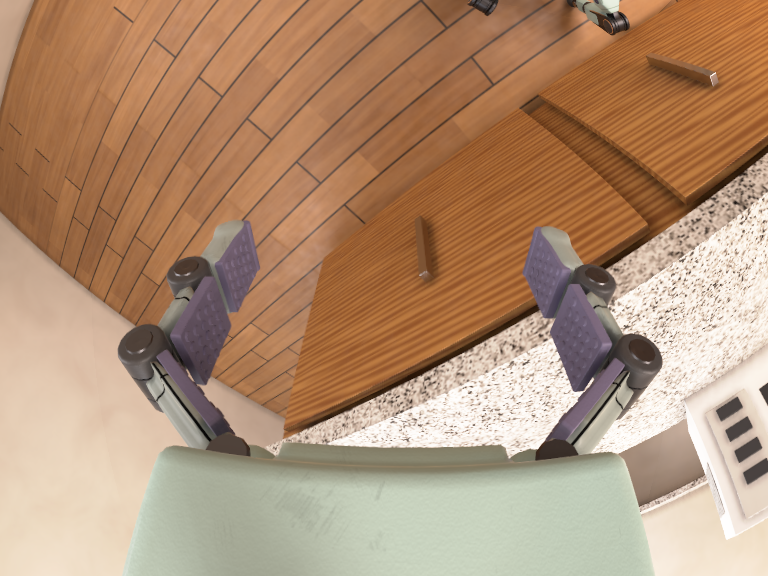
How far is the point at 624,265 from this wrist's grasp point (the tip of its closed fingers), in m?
0.464

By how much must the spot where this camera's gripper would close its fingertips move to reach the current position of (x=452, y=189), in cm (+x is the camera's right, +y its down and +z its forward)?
(18.9, -25.9, 86.7)

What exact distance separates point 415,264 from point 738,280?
0.700 metres

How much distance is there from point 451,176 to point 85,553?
215.4cm

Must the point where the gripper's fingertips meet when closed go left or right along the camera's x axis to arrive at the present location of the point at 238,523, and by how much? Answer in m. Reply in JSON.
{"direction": "left", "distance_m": 0.023}

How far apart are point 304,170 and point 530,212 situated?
853mm

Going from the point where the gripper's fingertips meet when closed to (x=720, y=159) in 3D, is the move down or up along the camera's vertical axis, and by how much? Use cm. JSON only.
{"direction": "up", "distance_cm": 19.1}

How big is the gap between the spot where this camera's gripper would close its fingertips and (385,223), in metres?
1.078

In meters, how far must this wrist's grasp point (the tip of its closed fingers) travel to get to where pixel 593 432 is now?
0.095

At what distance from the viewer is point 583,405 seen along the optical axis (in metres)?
0.072

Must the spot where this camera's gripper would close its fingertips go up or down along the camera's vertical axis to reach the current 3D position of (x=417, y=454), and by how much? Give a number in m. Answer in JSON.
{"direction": "down", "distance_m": 0.043}

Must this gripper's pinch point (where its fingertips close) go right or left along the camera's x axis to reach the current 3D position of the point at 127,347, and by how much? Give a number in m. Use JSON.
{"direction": "left", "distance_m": 0.070}

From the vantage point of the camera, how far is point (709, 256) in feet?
1.251

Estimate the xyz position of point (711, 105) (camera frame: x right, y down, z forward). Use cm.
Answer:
(62.8, -35.0, 45.5)

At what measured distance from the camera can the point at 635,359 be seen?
3.13 inches

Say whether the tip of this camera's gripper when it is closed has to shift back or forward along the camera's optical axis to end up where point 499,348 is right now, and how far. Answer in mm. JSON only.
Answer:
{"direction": "forward", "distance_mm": 406}

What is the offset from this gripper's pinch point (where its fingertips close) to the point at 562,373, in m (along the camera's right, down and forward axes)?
(0.282, 0.153, 0.399)

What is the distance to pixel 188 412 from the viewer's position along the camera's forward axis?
0.228 feet

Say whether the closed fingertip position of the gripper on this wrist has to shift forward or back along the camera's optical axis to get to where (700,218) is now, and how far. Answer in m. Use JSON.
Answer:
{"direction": "forward", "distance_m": 0.246}

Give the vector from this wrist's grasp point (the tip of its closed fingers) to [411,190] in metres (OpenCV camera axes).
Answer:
(0.089, -0.310, 1.079)
